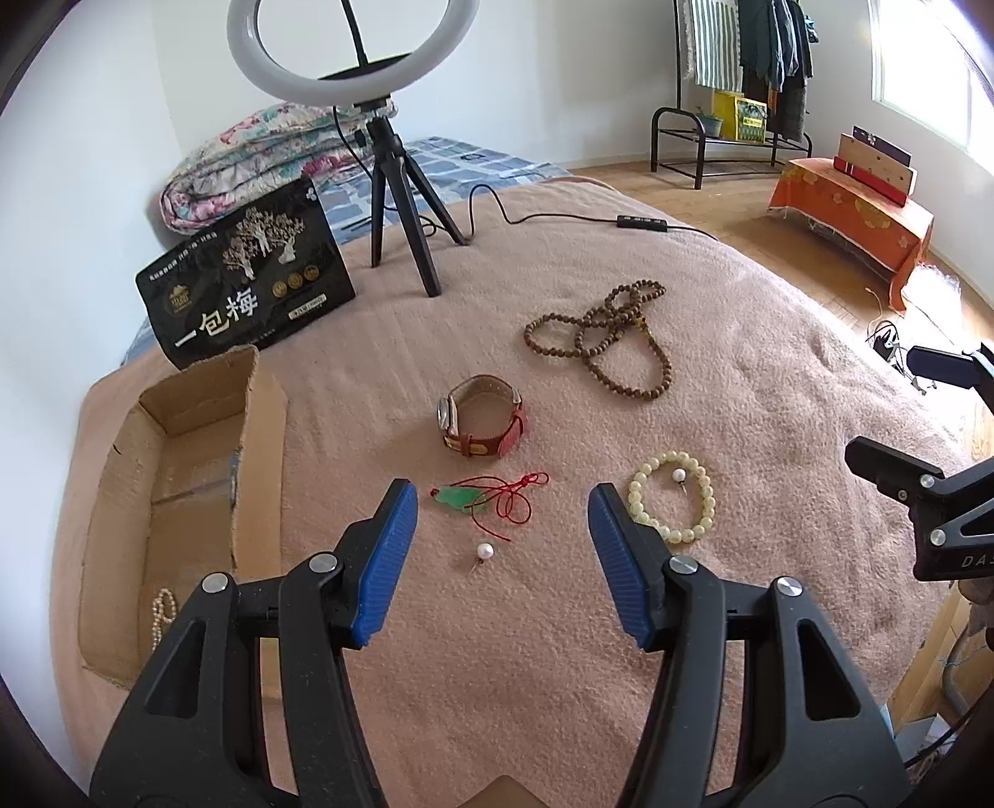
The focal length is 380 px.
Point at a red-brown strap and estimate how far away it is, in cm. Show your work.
Pixel: (481, 416)
Edge pixels: (437, 416), (524, 416)
Span in the image = 524 - 437 = 87 px
Actual span: about 5.5 cm
Depth = focal length * actual span / span in the image = 380 * 5.5 / 87 = 24.0 cm
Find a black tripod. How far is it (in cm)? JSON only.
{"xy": [402, 202], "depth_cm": 35.4}
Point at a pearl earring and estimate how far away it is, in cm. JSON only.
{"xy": [483, 550], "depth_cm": 19.5}
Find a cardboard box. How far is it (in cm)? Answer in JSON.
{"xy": [186, 472], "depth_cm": 24.8}
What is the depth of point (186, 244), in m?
0.28
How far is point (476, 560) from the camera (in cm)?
19.6
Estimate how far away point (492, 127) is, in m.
1.44
